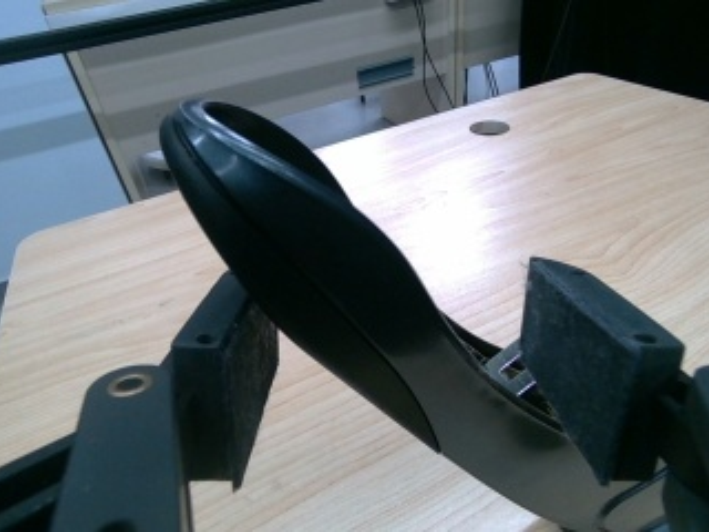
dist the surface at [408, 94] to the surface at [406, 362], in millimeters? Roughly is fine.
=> 1765 mm
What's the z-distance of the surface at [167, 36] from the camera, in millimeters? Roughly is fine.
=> 1299 mm
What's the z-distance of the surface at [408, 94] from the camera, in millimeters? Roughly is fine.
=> 1721 mm
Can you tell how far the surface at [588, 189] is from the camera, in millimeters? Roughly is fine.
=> 462 mm
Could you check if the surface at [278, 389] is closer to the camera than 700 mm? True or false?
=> true
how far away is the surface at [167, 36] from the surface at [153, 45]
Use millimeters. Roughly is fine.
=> 44 mm
